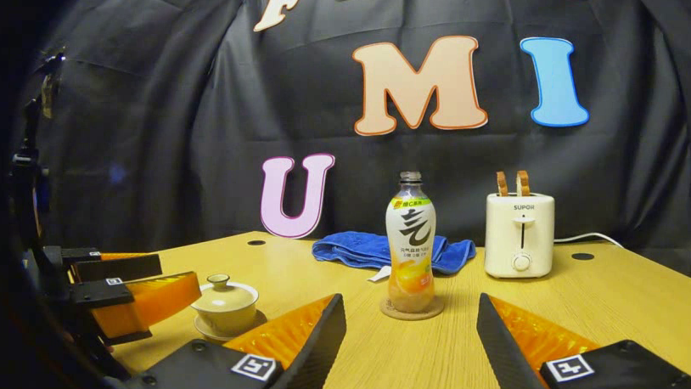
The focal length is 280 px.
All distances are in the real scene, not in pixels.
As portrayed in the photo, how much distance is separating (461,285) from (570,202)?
0.444m

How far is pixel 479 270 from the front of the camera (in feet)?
1.582

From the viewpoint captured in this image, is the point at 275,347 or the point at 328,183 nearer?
the point at 275,347

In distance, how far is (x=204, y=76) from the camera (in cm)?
101.4

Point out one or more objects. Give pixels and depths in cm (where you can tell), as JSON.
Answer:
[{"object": "bottle", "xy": [411, 245], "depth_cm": 32.8}, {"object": "teacup", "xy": [224, 300], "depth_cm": 26.4}, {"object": "wooden table", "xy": [637, 304]}, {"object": "white toaster", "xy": [519, 234], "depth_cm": 39.6}]

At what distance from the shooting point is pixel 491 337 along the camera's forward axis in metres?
0.104

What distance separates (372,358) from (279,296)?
222 millimetres

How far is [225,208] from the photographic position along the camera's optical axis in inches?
40.08

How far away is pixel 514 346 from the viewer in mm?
76

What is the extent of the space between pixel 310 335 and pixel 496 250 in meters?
0.430

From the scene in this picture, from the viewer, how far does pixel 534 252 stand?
38.2 cm

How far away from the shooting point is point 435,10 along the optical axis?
644mm

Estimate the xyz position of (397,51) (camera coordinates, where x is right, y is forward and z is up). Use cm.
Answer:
(12.9, 69.1, 48.0)

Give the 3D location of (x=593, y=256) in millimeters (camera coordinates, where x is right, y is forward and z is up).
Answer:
(549, 410, -176)

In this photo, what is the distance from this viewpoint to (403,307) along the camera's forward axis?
34.3 cm

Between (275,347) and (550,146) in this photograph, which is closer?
(275,347)

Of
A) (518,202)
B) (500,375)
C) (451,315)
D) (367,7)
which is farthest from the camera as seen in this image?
(367,7)

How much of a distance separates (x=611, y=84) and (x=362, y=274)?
889 millimetres
